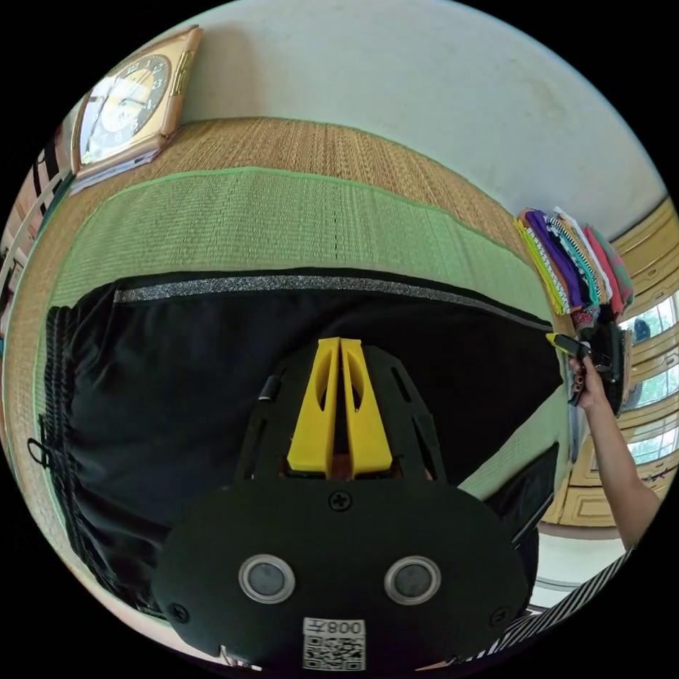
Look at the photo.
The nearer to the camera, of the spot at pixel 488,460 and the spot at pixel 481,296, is the spot at pixel 488,460.
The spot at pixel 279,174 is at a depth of 0.246 metres.
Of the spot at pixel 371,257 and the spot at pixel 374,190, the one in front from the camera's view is the spot at pixel 371,257.
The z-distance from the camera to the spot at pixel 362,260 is 0.243 metres.
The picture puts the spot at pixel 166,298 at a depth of 0.161 metres.
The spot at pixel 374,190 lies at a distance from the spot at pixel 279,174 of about 0.158 metres.
